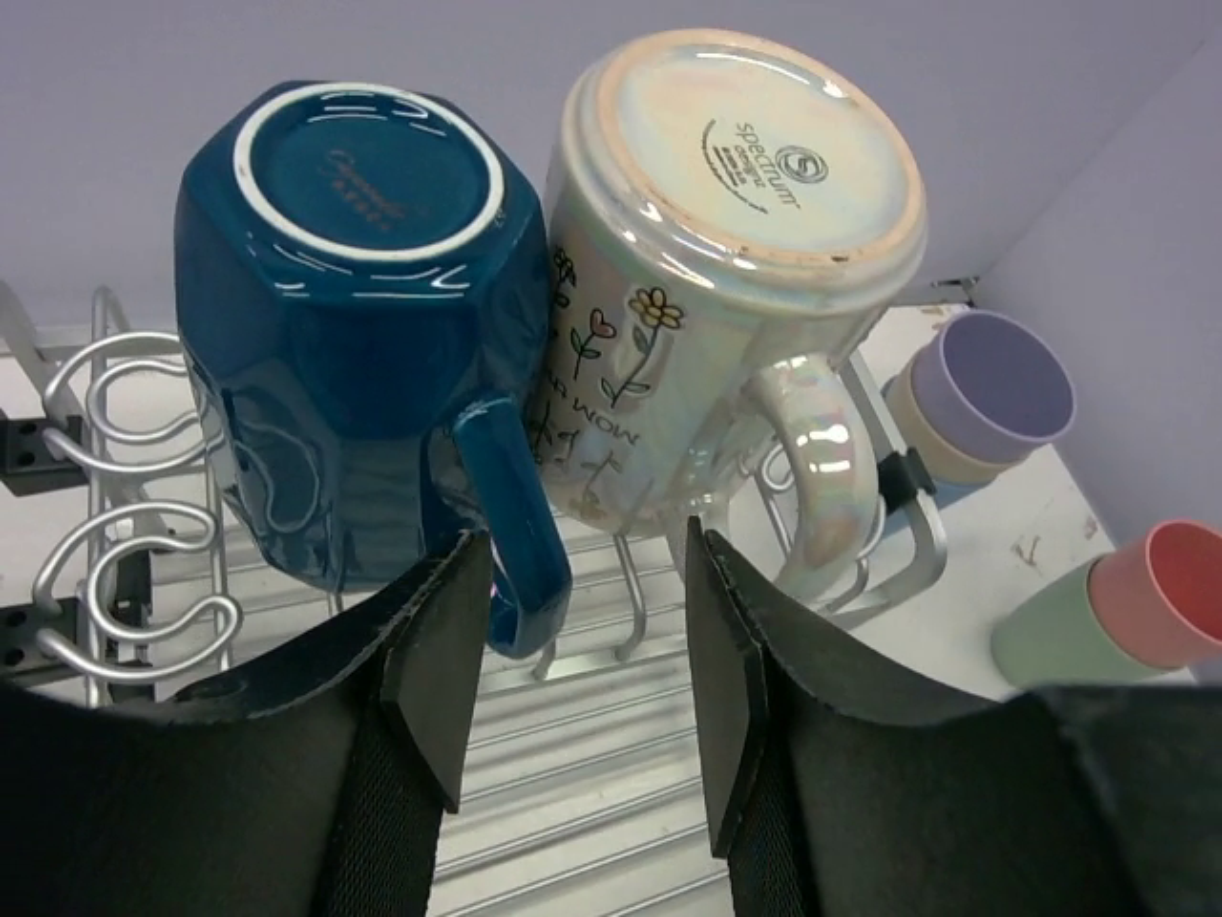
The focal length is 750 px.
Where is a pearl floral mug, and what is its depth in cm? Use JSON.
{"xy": [736, 199], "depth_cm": 15.2}
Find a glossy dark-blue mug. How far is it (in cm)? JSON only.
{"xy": [363, 243], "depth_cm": 12.6}
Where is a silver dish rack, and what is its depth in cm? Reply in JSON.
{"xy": [587, 717], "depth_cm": 44.8}
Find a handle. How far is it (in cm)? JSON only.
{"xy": [531, 591], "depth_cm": 16.6}
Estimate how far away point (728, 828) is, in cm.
9.9
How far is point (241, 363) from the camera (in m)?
0.137
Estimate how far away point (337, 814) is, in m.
0.071
